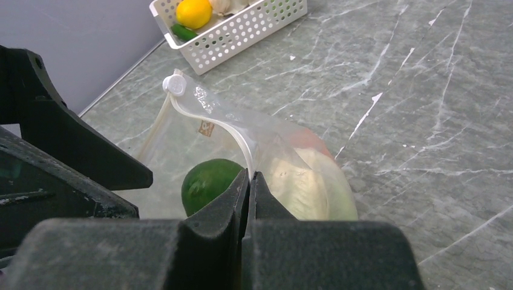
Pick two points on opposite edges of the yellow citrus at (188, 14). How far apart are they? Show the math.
Physical size ≈ 7.7 cm
Endpoints: (176, 14), (211, 14)
Apparent size = 211 − 176 = 35 px
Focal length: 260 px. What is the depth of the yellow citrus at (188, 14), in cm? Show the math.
Depth = focal length × physical size / apparent size = 260 × 7.7 / 35 = 57.2 cm
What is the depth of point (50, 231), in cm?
3.3
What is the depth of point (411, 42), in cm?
45.1
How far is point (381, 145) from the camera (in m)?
0.373
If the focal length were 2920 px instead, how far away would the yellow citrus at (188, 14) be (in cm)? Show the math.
Depth = focal length × physical size / apparent size = 2920 × 7.7 / 35 = 642.4 cm
